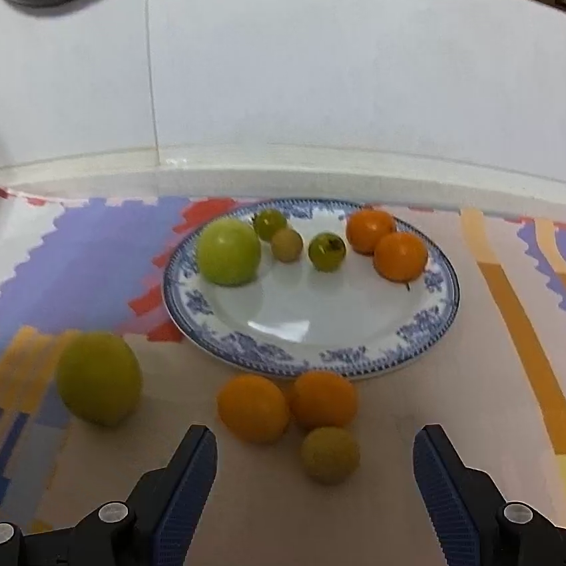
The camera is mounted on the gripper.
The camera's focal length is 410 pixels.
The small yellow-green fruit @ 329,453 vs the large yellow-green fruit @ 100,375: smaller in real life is the small yellow-green fruit.
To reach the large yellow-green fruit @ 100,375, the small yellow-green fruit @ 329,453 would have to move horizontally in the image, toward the left.
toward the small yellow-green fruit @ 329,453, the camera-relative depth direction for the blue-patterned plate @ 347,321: closer
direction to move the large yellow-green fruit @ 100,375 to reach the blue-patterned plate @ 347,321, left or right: right
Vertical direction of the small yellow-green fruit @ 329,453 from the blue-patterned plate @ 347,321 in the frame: down
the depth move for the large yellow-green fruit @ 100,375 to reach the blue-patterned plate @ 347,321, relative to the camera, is farther
